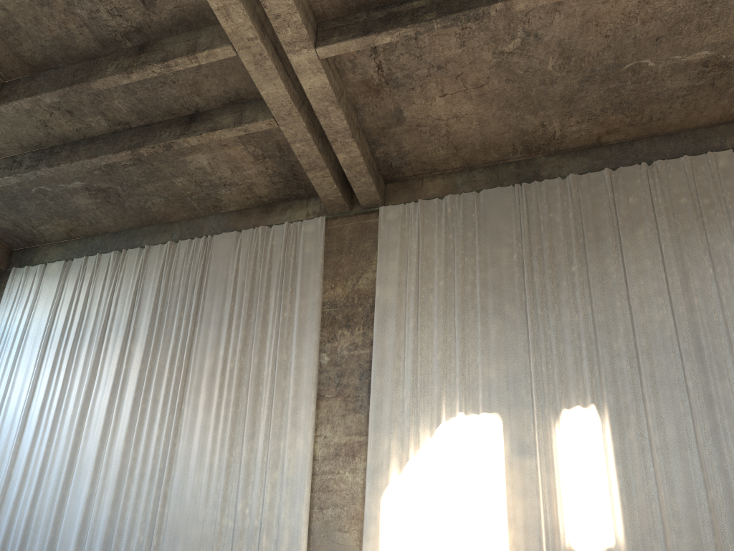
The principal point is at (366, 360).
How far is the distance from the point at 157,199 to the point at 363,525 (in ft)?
26.3

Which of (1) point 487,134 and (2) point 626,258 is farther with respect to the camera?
(1) point 487,134

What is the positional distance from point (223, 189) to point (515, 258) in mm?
5995

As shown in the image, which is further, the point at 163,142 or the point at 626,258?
the point at 163,142

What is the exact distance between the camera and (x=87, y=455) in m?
11.6

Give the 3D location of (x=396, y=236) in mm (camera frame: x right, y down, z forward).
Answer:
(529, -2264, 11478)

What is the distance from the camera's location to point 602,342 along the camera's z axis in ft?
31.1

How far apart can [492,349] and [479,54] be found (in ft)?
14.7

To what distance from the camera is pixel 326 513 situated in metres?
9.88

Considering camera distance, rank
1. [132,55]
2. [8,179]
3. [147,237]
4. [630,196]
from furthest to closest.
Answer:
[147,237]
[8,179]
[630,196]
[132,55]

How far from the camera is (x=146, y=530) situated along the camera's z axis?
34.4 ft

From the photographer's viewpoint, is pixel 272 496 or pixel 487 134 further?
pixel 487 134

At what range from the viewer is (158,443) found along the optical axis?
1119cm

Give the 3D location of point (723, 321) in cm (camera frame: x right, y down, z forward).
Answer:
(518, -57, 914)

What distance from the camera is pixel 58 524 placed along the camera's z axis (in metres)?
11.1

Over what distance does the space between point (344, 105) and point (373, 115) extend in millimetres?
771

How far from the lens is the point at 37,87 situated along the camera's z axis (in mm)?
10007

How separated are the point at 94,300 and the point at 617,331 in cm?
1017

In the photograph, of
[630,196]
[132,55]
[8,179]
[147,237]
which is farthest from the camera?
[147,237]

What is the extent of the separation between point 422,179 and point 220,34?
178 inches

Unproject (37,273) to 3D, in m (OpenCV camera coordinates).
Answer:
(-7.34, -1.94, 14.05)

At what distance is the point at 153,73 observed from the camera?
372 inches

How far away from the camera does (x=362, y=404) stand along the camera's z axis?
10.5m
